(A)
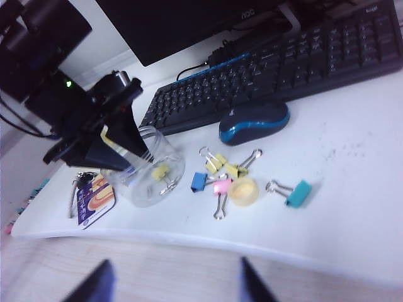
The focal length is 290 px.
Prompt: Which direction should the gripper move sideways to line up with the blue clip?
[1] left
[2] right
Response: 2

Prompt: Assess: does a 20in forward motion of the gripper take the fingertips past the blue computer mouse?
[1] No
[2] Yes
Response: 2

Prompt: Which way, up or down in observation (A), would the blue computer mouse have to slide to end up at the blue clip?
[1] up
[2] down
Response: 2

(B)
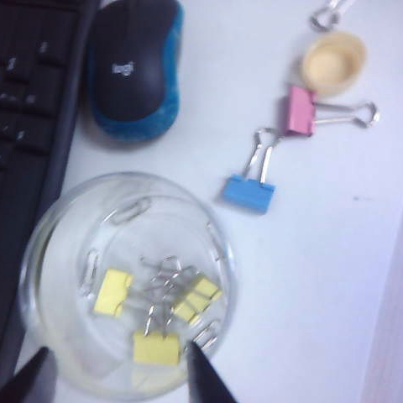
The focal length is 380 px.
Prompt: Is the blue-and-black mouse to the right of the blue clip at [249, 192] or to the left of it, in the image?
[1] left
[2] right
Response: 1

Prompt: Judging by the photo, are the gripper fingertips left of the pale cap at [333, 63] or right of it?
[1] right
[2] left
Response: 2

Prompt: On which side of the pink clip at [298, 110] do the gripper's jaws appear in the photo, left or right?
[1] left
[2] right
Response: 1

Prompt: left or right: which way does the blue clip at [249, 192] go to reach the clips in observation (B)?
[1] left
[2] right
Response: 1

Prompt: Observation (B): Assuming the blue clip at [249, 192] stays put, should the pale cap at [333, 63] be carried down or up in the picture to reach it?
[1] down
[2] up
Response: 1

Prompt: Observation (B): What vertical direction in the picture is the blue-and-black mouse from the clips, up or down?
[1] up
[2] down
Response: 1

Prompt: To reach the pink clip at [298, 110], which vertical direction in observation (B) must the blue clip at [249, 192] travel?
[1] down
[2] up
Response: 2

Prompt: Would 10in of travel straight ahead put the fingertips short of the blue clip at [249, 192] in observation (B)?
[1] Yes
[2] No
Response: 2

